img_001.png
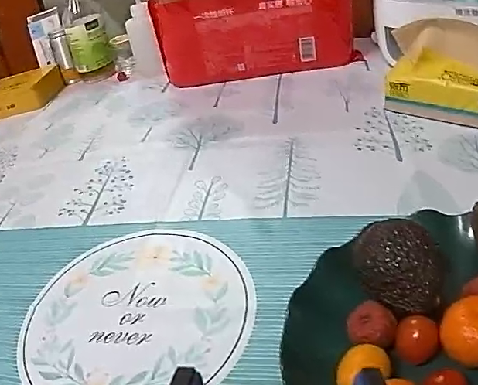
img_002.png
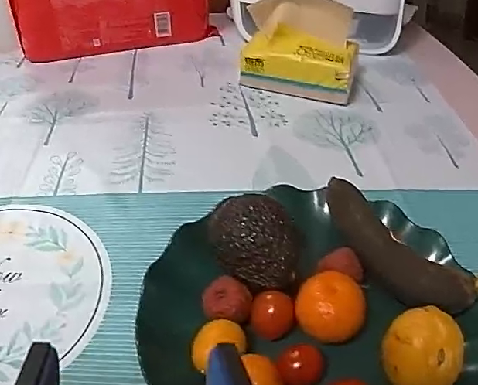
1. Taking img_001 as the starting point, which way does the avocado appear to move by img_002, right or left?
left
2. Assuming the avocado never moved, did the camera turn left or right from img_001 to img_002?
right
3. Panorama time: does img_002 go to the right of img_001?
yes
